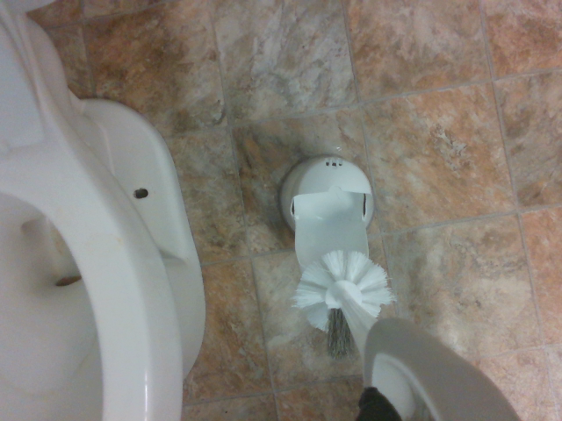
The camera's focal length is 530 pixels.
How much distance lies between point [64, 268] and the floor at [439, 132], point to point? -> It's about 59.2 cm.
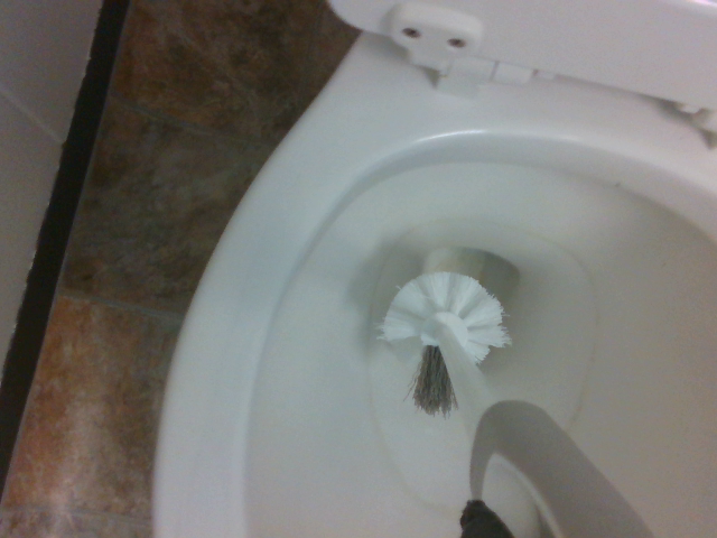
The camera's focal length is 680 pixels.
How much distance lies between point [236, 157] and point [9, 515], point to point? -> It's about 39.0 cm.
